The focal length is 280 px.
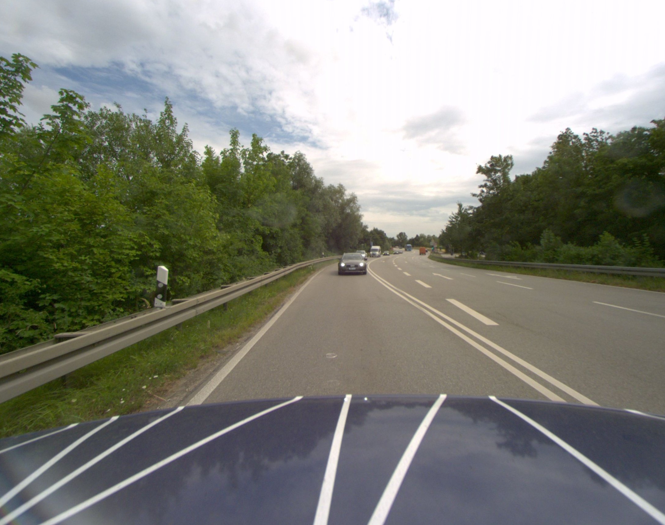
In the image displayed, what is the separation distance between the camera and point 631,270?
10.7 m

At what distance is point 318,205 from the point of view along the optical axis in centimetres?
3412

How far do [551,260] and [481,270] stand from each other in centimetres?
526

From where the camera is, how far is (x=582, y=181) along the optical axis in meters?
20.9

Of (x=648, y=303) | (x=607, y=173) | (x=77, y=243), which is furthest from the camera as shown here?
(x=607, y=173)

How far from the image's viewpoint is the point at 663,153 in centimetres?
1622

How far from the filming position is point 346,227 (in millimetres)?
51735

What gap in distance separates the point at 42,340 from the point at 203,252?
4.76 m

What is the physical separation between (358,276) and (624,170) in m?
18.8

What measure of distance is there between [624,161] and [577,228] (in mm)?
6336

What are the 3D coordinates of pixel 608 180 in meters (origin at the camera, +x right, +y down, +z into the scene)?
(19.33, -5.73, 18.25)

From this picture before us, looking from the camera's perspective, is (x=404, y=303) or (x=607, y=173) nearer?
(x=404, y=303)

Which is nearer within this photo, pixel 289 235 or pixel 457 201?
pixel 289 235

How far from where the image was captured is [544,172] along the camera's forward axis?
26390 mm

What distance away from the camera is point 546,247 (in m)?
19.5

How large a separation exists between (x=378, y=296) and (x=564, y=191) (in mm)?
23720

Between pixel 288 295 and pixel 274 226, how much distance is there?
30.0 feet

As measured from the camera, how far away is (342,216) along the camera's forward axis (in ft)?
164

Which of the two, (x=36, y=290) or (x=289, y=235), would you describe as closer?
(x=36, y=290)

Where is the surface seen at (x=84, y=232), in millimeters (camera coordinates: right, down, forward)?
(-4629, -561, 5536)

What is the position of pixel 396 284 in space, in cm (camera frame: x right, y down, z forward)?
(313, 105, 1340)

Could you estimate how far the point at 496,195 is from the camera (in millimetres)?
26505

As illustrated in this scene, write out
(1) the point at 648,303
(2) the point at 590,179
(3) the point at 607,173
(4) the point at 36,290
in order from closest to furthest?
1. (4) the point at 36,290
2. (1) the point at 648,303
3. (3) the point at 607,173
4. (2) the point at 590,179
